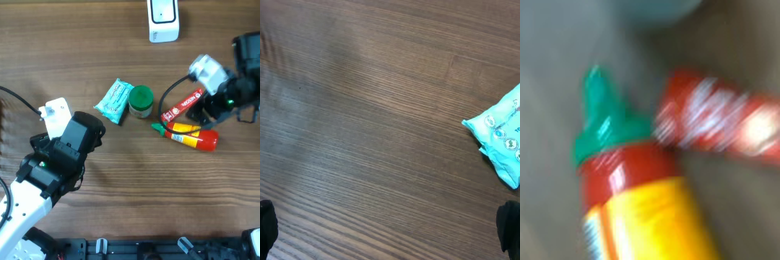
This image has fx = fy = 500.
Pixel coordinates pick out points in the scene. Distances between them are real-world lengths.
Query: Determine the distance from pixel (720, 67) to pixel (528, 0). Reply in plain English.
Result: Close to 0.104 m.
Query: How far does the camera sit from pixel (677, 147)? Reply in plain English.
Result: Approximately 0.242 m.
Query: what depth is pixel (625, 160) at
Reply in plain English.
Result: I'd say 0.208 m.
